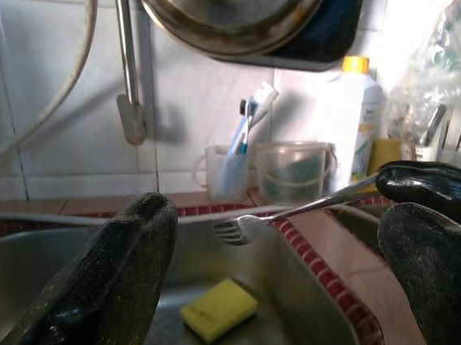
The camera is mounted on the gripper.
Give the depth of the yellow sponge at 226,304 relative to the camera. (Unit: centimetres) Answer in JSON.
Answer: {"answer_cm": 48.6}
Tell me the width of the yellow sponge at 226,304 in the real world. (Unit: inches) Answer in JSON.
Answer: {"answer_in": 3.7}
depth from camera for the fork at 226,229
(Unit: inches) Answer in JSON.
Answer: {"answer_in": 19.5}
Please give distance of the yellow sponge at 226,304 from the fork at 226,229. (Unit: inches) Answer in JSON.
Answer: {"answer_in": 4.3}
